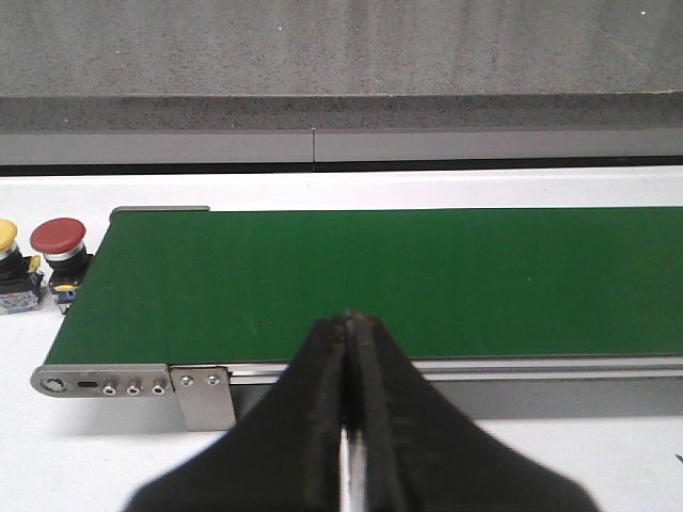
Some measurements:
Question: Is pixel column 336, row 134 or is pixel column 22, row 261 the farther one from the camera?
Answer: pixel column 336, row 134

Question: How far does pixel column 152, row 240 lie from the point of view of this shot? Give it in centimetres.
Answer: 40.4 cm

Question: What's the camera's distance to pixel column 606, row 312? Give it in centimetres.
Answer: 35.4 cm

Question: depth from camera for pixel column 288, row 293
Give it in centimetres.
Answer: 36.3 cm

